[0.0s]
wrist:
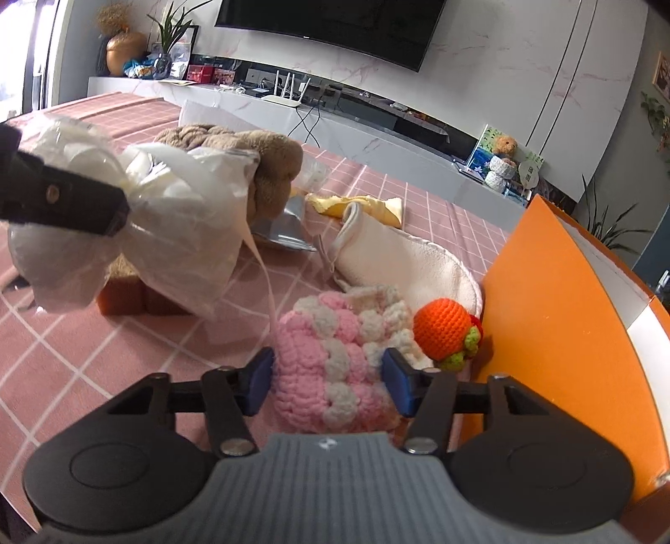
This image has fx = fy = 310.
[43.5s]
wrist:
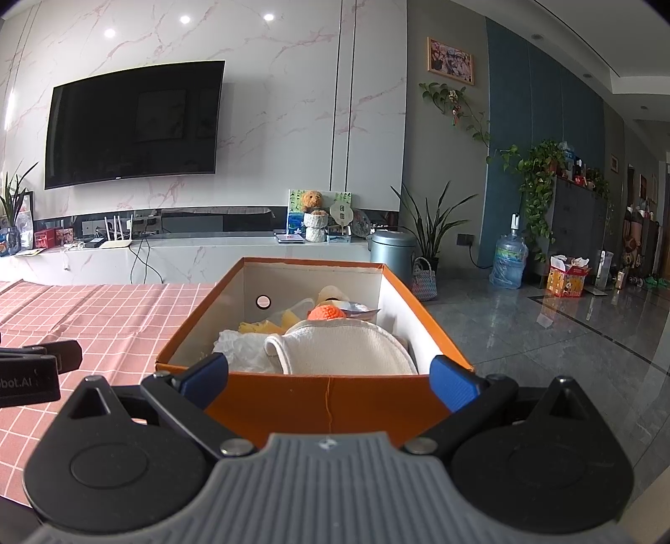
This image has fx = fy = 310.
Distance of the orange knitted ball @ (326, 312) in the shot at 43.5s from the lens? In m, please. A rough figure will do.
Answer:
0.32 m
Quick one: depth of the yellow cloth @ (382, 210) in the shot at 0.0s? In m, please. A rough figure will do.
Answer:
0.33 m
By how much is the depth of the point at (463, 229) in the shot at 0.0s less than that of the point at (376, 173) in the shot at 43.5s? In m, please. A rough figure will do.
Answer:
1.48 m
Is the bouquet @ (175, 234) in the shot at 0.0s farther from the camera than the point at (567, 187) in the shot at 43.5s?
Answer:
no
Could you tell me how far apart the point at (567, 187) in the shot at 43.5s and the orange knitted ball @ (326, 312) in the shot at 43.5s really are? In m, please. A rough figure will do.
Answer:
2.66 m
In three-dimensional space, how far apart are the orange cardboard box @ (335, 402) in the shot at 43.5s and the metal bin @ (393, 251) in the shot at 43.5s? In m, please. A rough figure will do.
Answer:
1.45 m
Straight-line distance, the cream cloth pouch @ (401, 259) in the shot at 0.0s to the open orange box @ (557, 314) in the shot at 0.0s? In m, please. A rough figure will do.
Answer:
0.16 m
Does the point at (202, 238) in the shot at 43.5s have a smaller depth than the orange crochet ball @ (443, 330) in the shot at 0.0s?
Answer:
no
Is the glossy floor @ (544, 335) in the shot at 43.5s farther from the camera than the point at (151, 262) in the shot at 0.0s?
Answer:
yes
